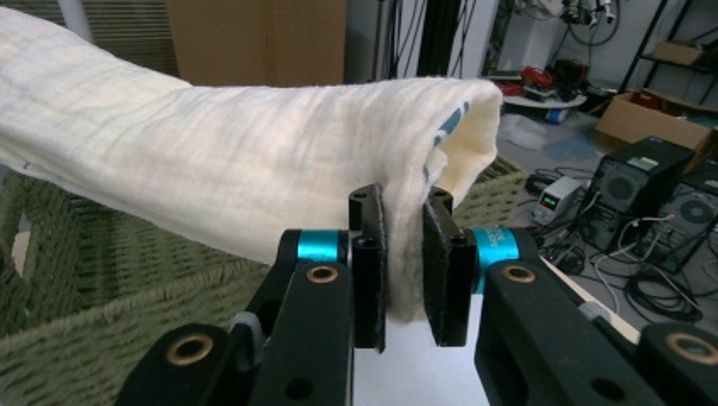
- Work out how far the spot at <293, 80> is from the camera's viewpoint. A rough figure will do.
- About 1.8 meters
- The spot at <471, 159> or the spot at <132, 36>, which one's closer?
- The spot at <471, 159>
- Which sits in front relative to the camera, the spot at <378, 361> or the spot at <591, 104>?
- The spot at <378, 361>
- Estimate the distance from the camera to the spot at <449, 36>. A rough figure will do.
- About 1.2 meters
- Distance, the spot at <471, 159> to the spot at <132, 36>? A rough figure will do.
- About 2.2 meters
